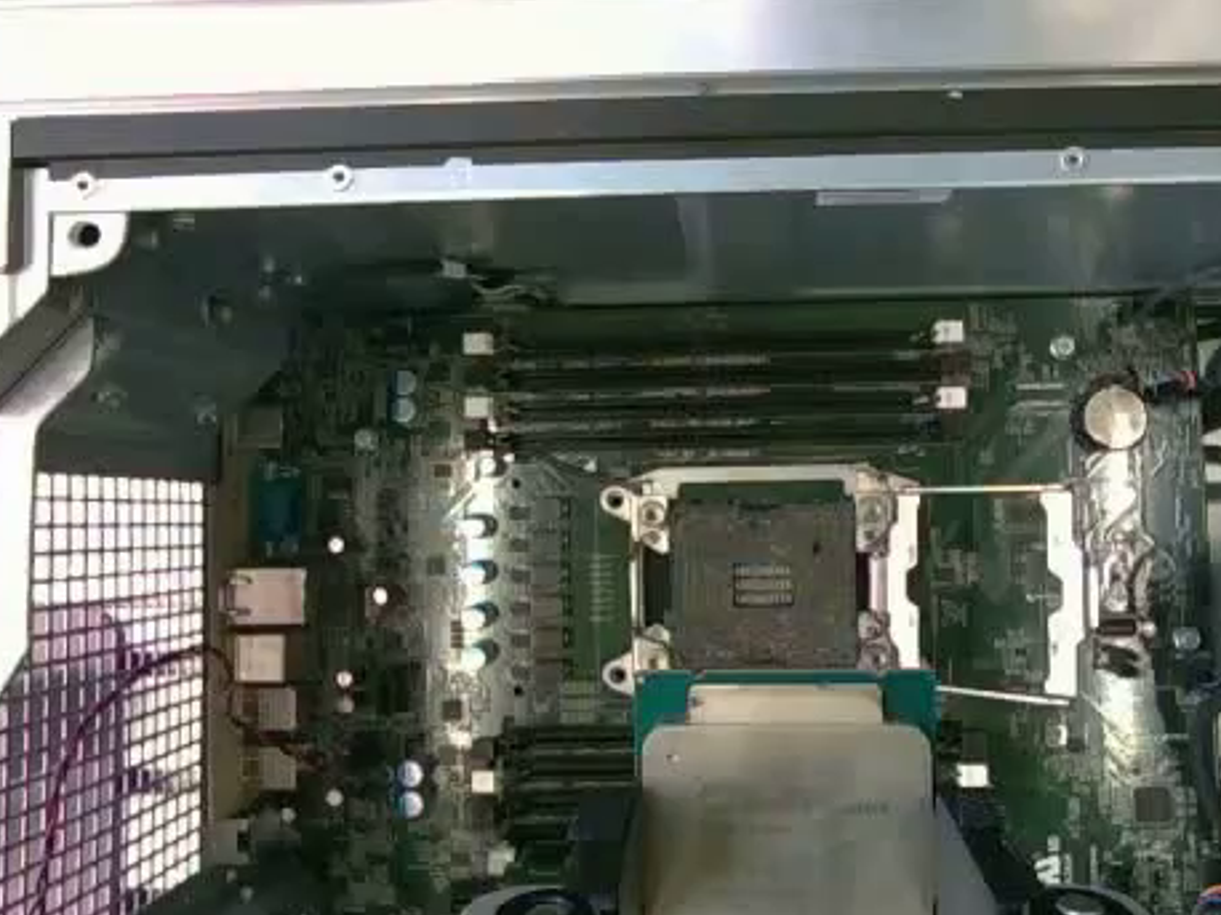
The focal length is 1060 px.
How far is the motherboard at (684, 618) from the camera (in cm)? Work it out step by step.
Actual size ≈ 28.2 cm
Opposite edges: (293, 623), (1199, 613)
Size in pixels = sqrt((1199 - 293)^2 + (623 - 613)^2) = 906 px
Depth = focal length * actual size / size in pixels = 1060 * 28.2 / 906 = 33.0 cm
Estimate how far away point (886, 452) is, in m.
0.341
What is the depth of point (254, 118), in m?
0.200
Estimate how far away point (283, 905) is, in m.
0.311
